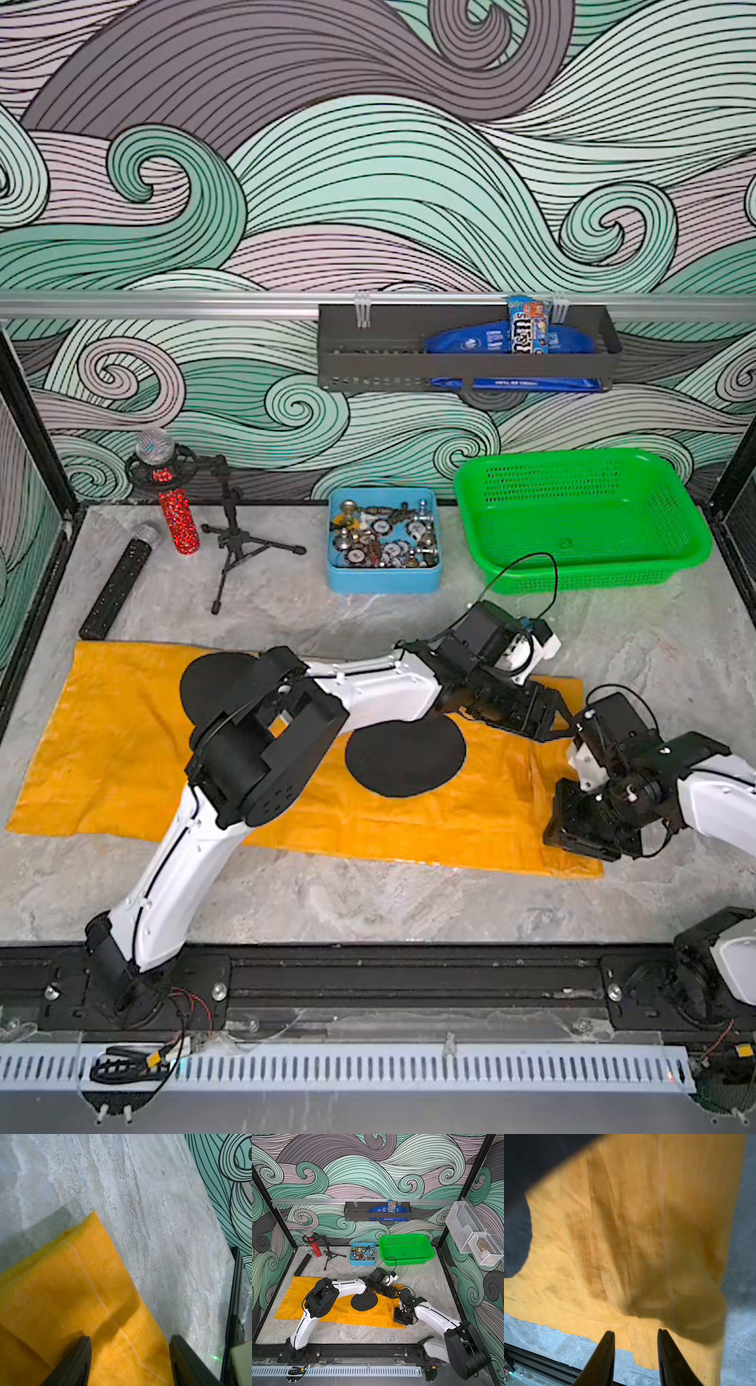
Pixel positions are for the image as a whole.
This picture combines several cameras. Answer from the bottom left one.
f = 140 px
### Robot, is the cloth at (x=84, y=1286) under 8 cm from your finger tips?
Yes.

